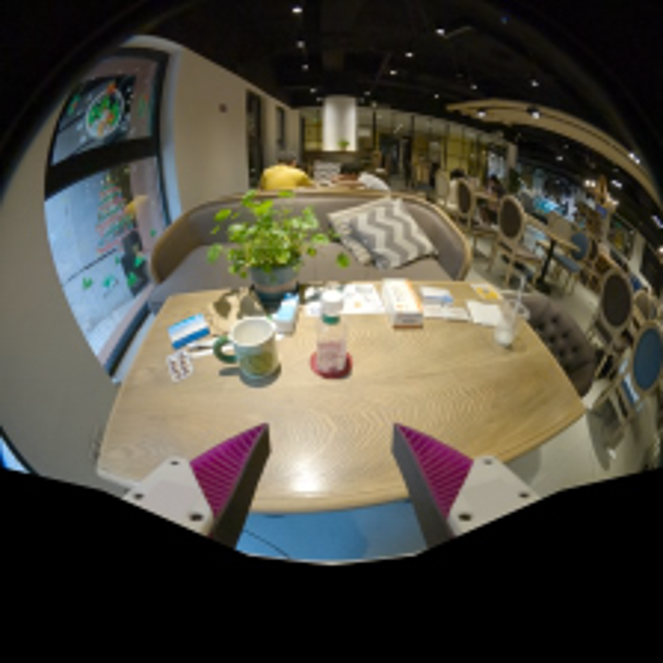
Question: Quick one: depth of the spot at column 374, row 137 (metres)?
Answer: 4.79 m.

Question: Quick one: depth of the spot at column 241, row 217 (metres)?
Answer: 1.41 m.

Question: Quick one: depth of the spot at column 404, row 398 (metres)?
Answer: 0.47 m.

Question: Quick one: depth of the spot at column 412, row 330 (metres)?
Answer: 0.62 m.

